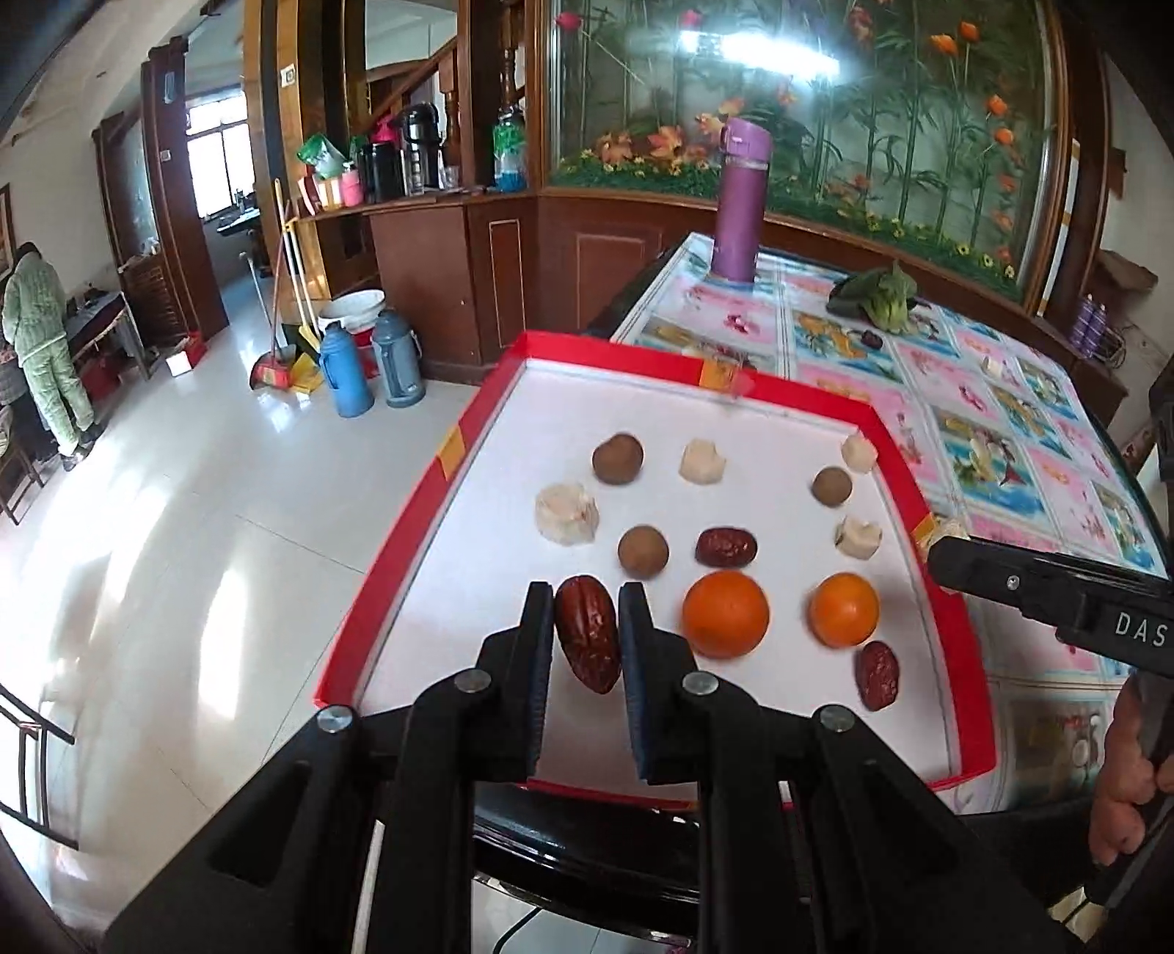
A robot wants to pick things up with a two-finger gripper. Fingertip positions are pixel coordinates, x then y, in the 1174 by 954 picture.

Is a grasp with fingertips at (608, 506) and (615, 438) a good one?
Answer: Yes

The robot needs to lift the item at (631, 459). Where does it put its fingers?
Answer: [[553, 459], [682, 477]]

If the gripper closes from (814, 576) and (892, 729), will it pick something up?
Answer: Yes

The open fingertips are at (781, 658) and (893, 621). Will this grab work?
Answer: Yes

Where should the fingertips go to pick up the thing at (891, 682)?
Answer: [[777, 620], [905, 648]]

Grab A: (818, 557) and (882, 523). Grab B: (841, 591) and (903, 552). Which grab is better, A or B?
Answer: A

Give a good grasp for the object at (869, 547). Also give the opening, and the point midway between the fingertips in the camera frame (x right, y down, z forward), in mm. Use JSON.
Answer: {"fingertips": [[822, 530], [886, 557]], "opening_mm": 43, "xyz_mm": [146, 32, 210]}

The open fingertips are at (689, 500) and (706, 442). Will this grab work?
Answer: Yes

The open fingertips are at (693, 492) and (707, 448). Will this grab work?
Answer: Yes

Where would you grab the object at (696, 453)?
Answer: [[660, 478], [734, 461]]

